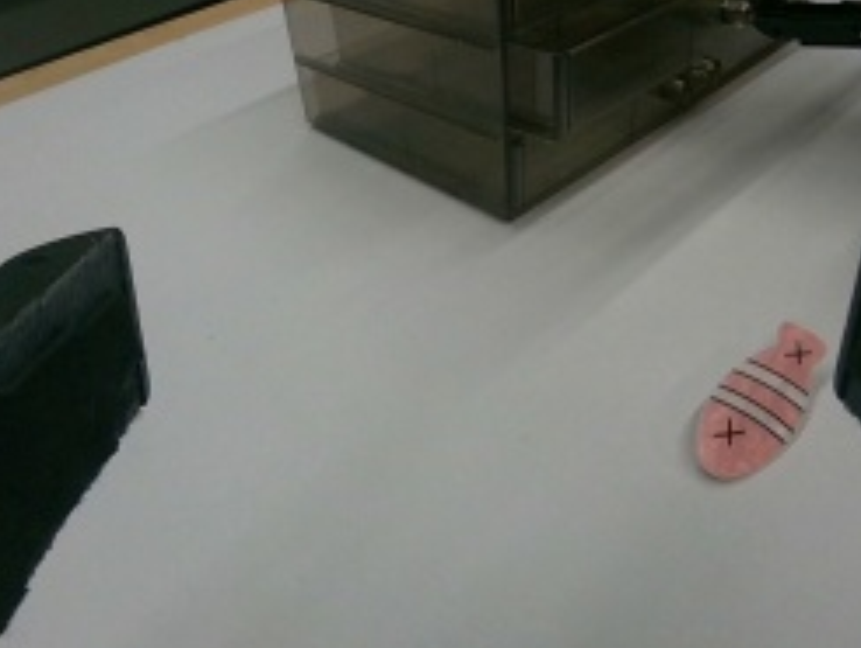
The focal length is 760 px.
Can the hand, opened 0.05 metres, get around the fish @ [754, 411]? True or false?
true
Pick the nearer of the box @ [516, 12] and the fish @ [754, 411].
fish
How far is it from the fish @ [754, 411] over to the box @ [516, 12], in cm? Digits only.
14.5
